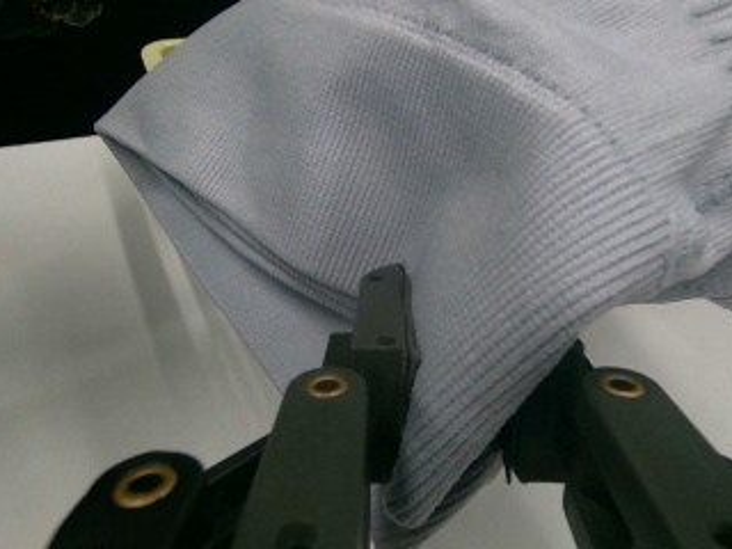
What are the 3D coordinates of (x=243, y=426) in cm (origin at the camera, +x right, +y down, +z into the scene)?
(-5.5, 6.9, 23.0)

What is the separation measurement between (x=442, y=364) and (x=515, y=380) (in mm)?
11

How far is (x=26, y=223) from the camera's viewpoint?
0.308 metres

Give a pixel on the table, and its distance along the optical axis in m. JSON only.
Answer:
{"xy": [21, 344], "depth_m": 0.251}

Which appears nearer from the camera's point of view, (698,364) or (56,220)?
(698,364)

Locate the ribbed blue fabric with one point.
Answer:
(467,181)

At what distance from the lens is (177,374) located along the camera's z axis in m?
0.247

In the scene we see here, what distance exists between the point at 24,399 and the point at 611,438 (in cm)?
25.4

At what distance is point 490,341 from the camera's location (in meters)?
0.073

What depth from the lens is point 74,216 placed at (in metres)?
0.316

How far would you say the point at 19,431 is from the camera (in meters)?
0.222

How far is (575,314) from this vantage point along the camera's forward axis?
0.224 ft

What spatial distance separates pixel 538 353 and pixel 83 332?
252mm

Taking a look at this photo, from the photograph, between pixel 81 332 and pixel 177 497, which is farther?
pixel 81 332

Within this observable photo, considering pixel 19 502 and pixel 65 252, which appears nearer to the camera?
pixel 19 502

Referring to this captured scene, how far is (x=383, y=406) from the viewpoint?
7.6 centimetres

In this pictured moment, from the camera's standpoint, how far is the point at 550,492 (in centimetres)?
21.8

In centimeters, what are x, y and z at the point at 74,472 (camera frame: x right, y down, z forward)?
(-11.9, 8.1, 21.2)
